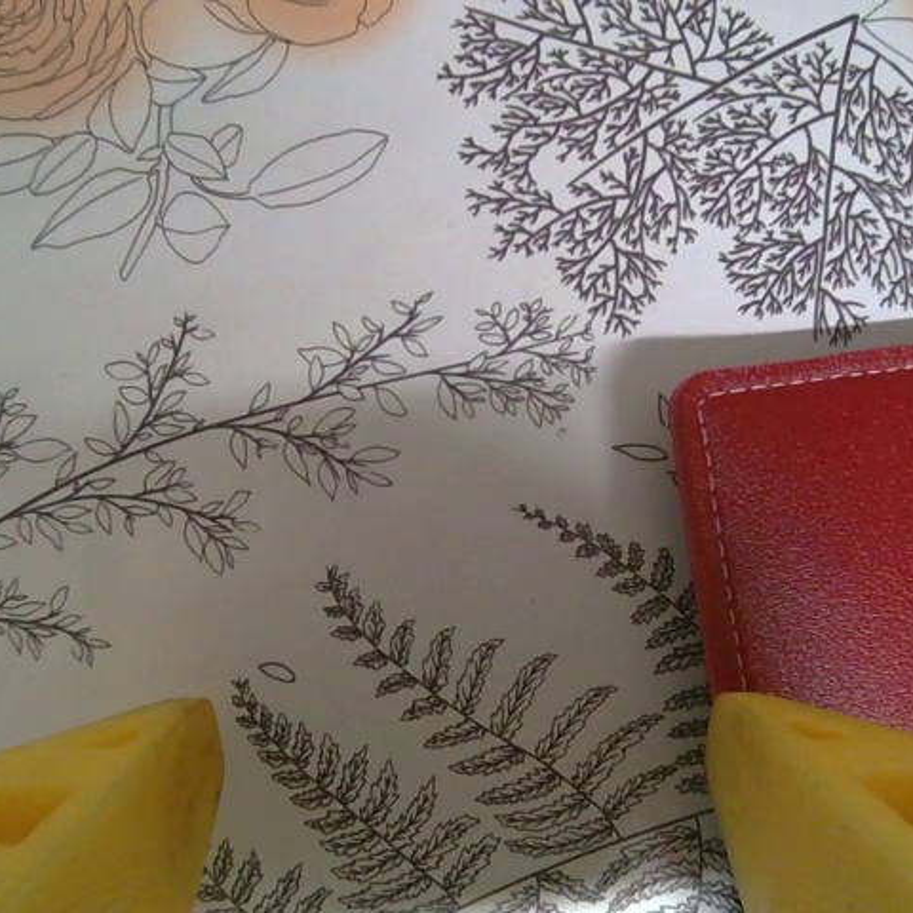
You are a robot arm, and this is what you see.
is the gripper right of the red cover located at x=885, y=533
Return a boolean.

False

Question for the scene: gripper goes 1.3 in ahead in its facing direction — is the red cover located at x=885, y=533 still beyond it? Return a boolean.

False

